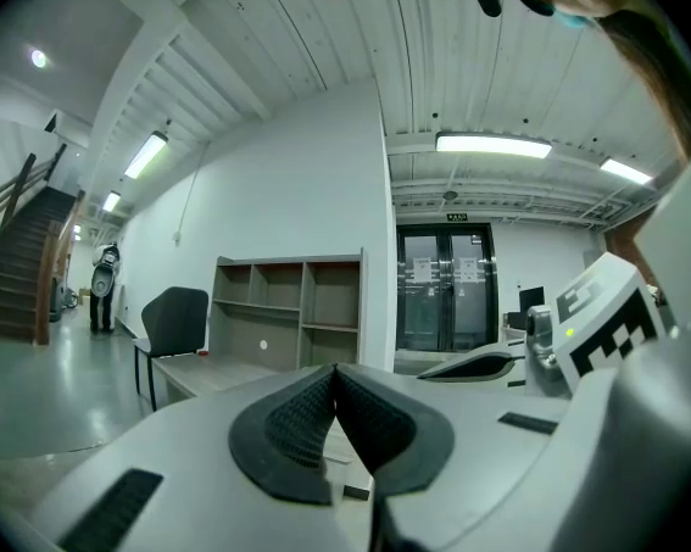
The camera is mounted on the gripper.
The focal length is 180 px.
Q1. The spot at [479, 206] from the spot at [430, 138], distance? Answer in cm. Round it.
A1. The distance is about 196cm.

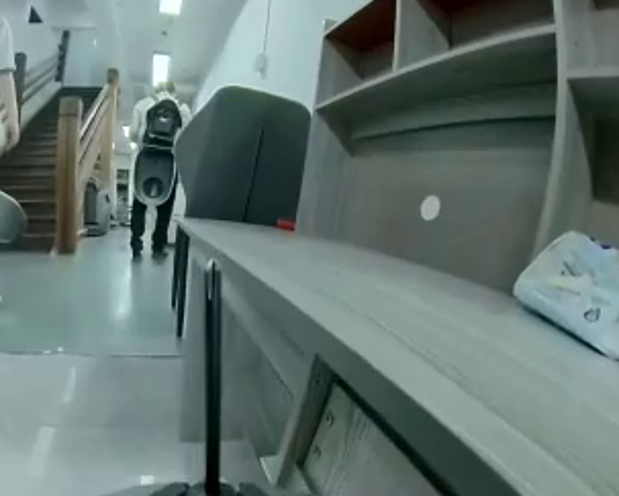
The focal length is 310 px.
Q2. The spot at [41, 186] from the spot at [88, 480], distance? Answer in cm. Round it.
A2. The distance is about 317cm.

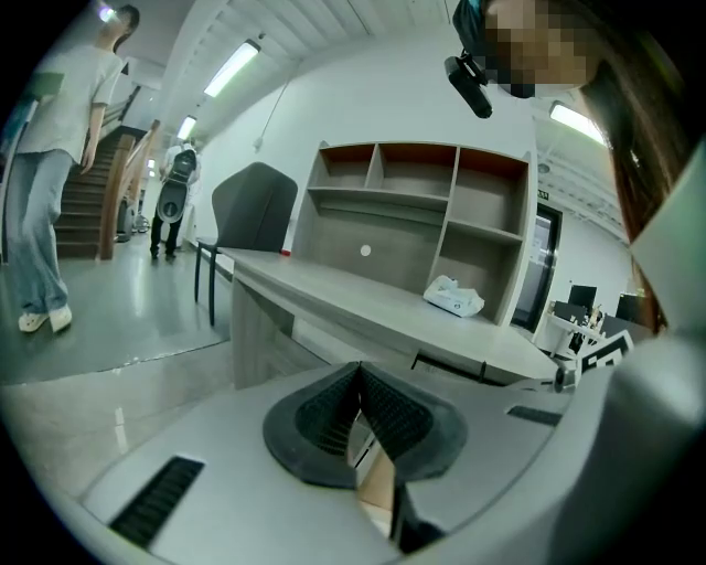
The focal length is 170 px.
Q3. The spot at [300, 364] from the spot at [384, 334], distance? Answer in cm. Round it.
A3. The distance is about 56cm.

